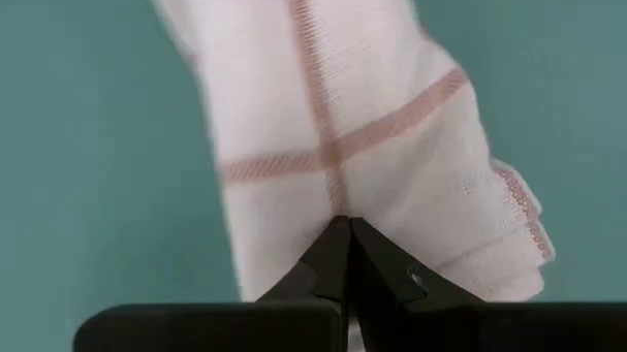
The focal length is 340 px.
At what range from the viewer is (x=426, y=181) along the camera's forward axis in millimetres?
103

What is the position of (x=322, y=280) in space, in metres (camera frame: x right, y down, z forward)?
(0.002, 0.021, 0.066)

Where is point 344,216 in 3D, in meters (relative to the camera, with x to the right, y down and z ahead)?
(0.010, 0.013, 0.108)

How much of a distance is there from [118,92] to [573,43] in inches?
5.73

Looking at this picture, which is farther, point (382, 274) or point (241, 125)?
point (241, 125)

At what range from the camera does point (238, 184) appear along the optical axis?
101mm

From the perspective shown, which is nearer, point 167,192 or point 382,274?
point 382,274

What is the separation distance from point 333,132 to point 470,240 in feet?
0.18

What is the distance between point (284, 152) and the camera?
10.3 cm

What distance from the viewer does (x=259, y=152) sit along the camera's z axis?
10.2 cm

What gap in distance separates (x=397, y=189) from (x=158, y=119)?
0.07 metres

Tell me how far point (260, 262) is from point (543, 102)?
0.11m

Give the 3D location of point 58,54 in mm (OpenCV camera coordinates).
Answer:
(-73, -35, 95)

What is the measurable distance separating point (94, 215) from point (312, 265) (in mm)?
72

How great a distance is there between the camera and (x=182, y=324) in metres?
0.04

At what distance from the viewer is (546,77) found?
110 mm

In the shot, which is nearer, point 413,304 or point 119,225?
point 413,304

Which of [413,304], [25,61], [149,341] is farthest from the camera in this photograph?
[25,61]

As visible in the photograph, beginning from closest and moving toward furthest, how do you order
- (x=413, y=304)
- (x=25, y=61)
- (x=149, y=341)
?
(x=149, y=341) → (x=413, y=304) → (x=25, y=61)

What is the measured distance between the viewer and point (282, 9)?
0.330 ft

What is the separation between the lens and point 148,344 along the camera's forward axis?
37 millimetres

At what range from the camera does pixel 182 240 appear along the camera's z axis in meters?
0.10

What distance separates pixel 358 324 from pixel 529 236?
0.06m
